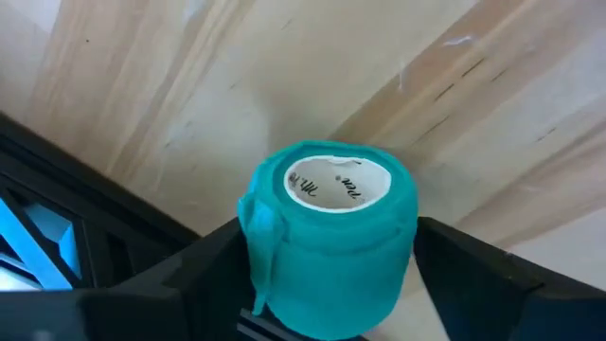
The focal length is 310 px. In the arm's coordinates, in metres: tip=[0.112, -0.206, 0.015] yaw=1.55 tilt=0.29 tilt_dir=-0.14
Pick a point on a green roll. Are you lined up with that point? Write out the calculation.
Green roll: pixel (326, 236)
Where the gripper would land: (333, 228)
Error right in the image ≈ -0.004 m
Error up in the image ≈ 0.025 m (as if seen from straight overhead; perspective puts the point's pixel below the landing spot)
Image right, in the arm's axes = (cos(yaw), sin(yaw)) = (cos(1.55), sin(1.55)) = (0.021, 1.000)
Image up, in the arm's axes = (-sin(yaw), cos(yaw)) = (-1.000, 0.021)
Move = error right × image right + error up × image up = -0.004 × (0.021, 1.000) + 0.025 × (-1.000, 0.021) = (-0.025, -0.003) m
Goal = tip + move = (0.112, -0.206) + (-0.025, -0.003) = (0.087, -0.209) m
Distance to move = √((-0.025)² + (-0.003)²) = 0.025 m
Lined up (within 0.02 m)? 0.025 ≥ 0.02, so no
